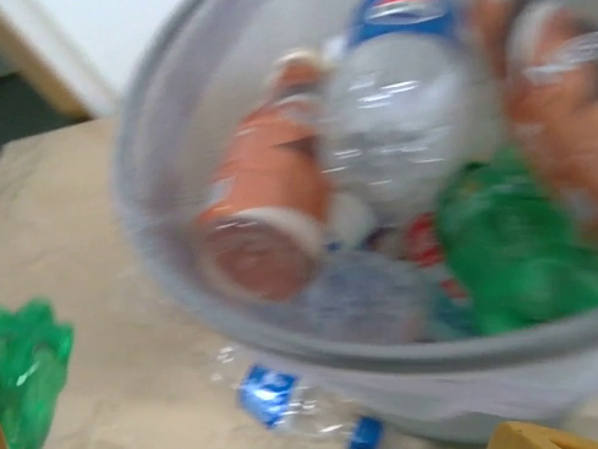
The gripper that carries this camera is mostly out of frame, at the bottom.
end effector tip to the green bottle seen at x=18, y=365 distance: 22 cm.
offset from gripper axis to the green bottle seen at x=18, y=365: Left by 13 cm, down by 10 cm.
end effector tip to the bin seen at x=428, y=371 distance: 5 cm.
